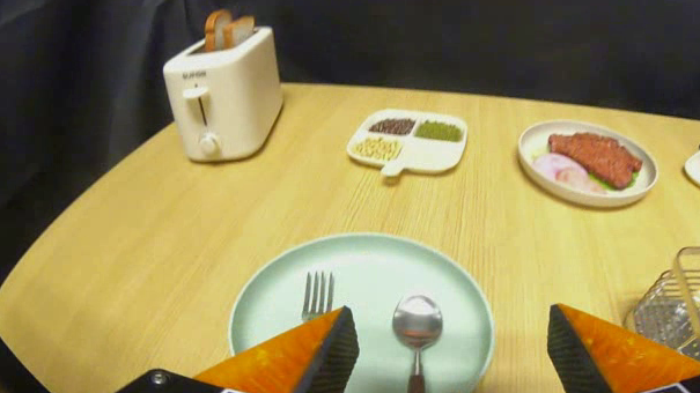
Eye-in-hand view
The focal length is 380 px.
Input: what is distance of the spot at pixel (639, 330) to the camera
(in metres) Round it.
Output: approximately 0.21 m
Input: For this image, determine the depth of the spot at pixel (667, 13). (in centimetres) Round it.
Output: approximately 47 cm
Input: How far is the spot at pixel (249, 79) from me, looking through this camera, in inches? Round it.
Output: approximately 19 in
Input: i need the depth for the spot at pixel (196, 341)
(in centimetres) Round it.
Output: approximately 28 cm
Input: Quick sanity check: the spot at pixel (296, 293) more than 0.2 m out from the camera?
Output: yes
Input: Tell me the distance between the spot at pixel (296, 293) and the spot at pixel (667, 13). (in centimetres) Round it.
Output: approximately 85 cm
